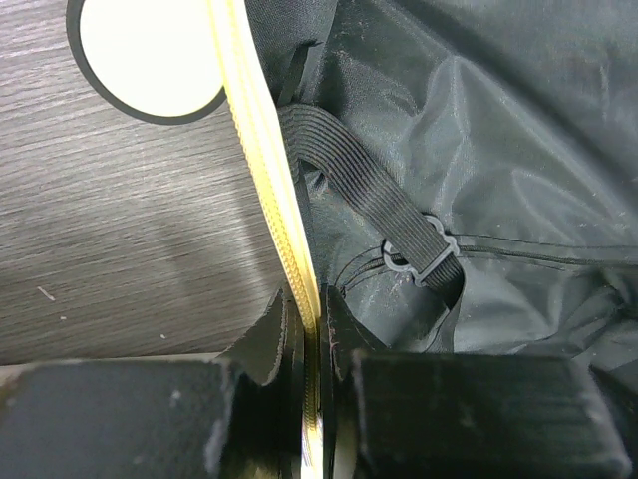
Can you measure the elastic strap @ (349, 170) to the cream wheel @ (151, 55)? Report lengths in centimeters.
10.4
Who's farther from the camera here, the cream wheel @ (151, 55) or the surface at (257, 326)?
cream wheel @ (151, 55)
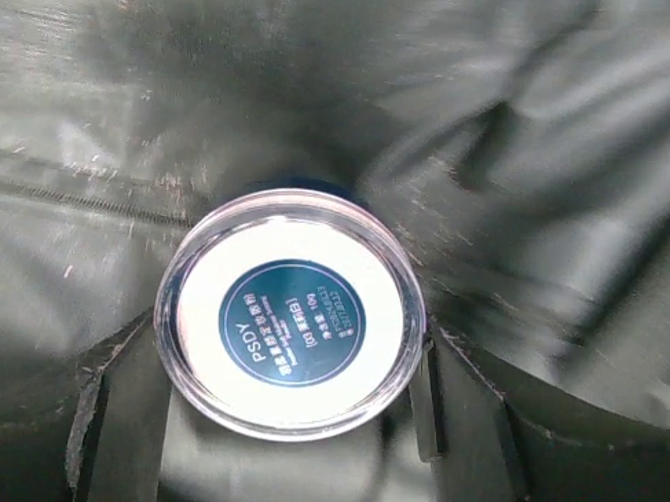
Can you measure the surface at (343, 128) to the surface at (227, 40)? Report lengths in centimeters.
3.6
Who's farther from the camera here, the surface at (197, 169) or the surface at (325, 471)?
surface at (325, 471)
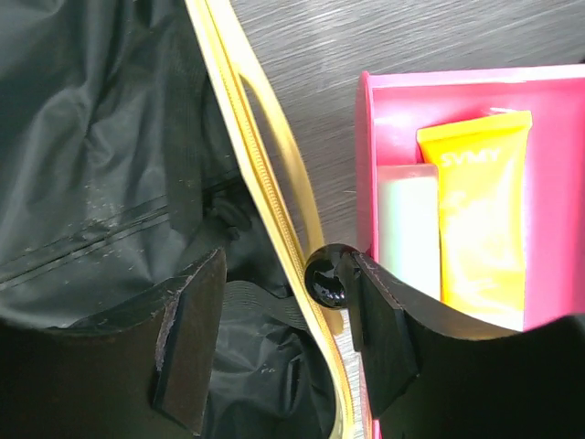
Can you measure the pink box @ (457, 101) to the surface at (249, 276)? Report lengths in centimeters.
18.2
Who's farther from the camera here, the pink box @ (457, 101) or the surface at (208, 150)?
surface at (208, 150)
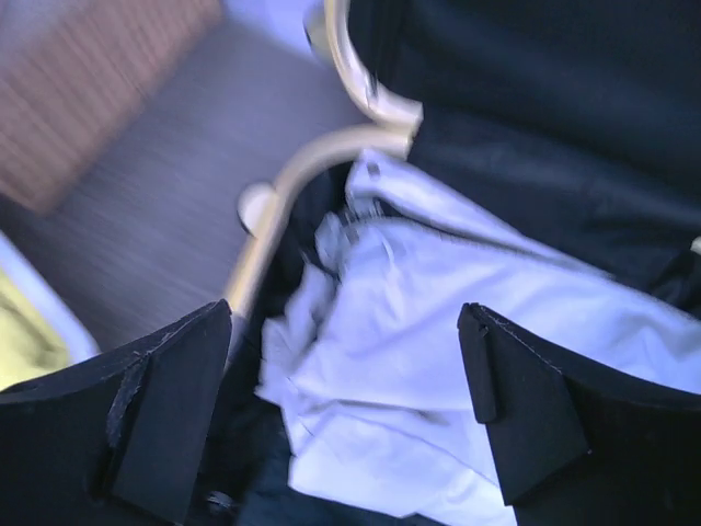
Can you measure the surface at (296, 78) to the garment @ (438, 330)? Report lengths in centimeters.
36.3
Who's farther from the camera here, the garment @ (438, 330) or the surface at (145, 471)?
garment @ (438, 330)
